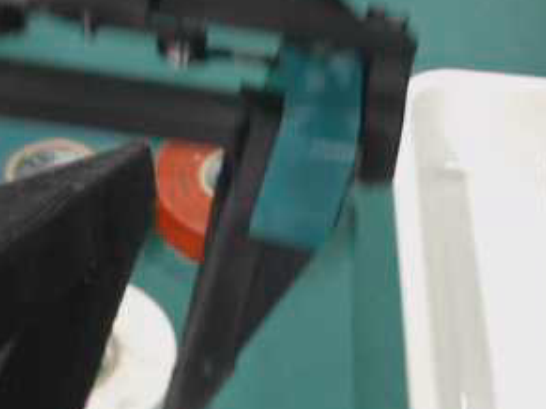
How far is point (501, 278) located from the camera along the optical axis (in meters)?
0.49

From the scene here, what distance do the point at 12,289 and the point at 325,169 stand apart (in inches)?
5.09

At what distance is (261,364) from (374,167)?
0.22 meters

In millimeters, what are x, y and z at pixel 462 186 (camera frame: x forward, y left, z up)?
(525, -82, 8)

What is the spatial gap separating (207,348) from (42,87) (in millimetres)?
61

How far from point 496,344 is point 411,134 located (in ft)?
0.30

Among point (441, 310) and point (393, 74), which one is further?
point (441, 310)

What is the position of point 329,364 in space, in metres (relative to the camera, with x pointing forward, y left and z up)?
(0.456, -0.021, -0.059)

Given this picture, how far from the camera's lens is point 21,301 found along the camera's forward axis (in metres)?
0.12

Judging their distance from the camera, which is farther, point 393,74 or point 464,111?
point 464,111

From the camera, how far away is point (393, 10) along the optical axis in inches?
24.03

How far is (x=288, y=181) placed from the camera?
237mm

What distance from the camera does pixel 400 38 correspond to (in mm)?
233

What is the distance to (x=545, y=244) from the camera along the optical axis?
509mm

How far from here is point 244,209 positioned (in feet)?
0.78

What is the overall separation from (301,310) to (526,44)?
215 mm

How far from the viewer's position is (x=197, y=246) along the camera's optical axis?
475 mm

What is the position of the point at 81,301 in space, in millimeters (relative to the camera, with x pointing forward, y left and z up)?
(137, 21, -10)

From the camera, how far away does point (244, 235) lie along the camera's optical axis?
0.785ft

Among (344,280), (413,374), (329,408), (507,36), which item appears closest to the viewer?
(413,374)

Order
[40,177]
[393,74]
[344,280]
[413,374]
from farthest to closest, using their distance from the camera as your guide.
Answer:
[344,280] > [413,374] > [393,74] > [40,177]

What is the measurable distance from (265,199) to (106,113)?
38 mm

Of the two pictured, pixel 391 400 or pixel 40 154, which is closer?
pixel 391 400
